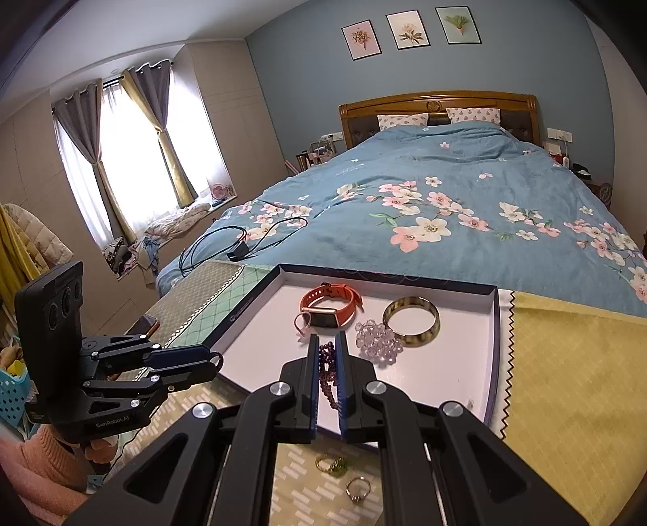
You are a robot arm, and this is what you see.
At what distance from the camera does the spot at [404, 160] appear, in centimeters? 99.8 centimeters
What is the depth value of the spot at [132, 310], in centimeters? 164.7 centimeters
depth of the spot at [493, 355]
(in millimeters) 175 millimeters
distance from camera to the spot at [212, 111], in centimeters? 188.7 centimeters
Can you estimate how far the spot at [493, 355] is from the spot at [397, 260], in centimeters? 31.5 centimeters
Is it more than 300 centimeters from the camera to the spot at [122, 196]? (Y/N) N
